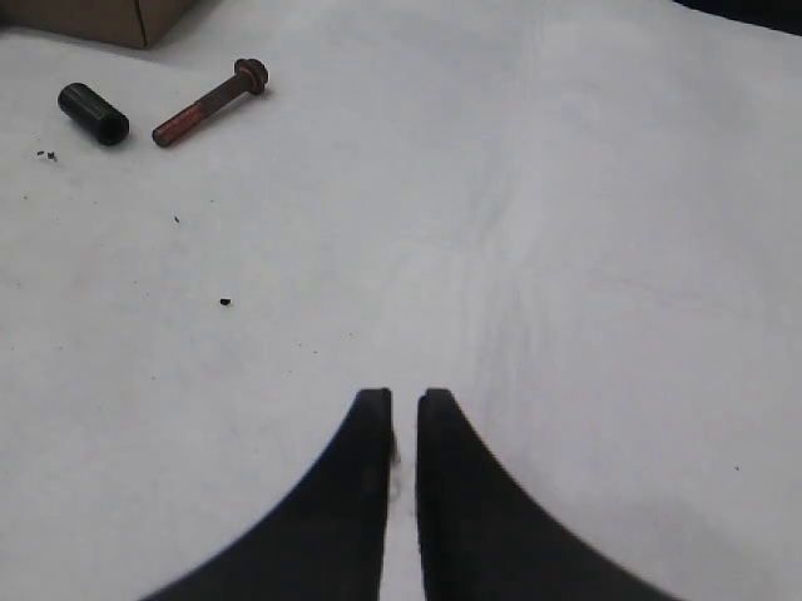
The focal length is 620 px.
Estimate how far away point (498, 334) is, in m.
0.26
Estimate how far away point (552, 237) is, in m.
0.31
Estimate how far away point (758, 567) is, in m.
0.21
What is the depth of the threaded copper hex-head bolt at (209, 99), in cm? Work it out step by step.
Real size ≈ 7.0 cm
Opposite edges: (153, 131), (265, 68)
Apparent size = √((265 - 153)² + (131 - 68)²) = 129 px
Distance = focal length × real size / apparent size = 620 × 7.0 / 129 = 33.6 cm
